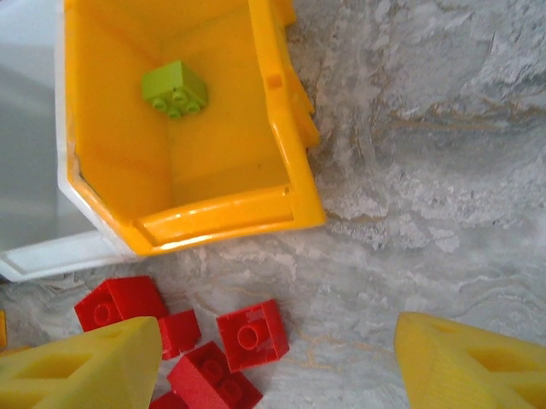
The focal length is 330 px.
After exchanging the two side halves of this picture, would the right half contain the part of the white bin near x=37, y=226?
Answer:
yes
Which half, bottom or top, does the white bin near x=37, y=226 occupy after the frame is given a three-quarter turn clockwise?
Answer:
bottom
